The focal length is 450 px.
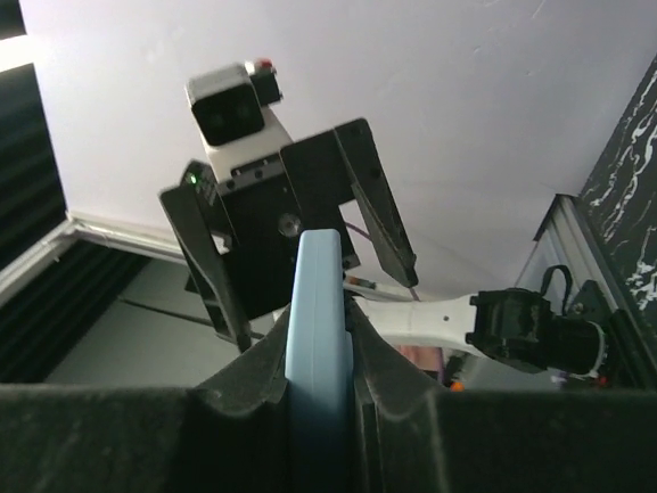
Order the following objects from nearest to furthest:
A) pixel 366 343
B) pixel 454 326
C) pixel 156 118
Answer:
pixel 366 343
pixel 454 326
pixel 156 118

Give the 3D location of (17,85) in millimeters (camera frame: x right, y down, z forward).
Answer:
(-1650, -852, 2349)

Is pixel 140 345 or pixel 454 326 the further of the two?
pixel 140 345

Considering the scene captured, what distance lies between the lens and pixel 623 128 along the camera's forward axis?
0.583 metres

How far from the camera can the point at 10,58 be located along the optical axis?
2.099 metres

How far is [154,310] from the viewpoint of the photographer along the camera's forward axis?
138.92 inches

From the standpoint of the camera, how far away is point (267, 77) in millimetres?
281

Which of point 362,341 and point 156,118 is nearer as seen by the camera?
point 362,341

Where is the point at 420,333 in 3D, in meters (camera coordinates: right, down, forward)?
(0.114, 0.107, 0.551)

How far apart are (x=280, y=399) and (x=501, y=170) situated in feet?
2.386

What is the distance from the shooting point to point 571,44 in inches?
23.68

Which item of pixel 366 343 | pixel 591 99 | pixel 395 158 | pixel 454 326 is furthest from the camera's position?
pixel 395 158

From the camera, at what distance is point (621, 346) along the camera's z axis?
47.7 centimetres

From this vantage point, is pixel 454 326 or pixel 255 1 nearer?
pixel 454 326

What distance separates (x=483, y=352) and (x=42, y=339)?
323.5cm

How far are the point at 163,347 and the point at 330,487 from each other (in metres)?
3.492

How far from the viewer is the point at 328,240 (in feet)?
0.420

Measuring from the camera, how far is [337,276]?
0.115 meters

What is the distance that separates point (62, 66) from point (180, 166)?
26.2 cm

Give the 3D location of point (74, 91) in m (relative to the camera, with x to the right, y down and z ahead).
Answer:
(-0.464, -0.283, 0.810)

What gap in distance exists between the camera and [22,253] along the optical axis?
257.0cm

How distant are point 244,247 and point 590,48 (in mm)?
573

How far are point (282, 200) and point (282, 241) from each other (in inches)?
1.11
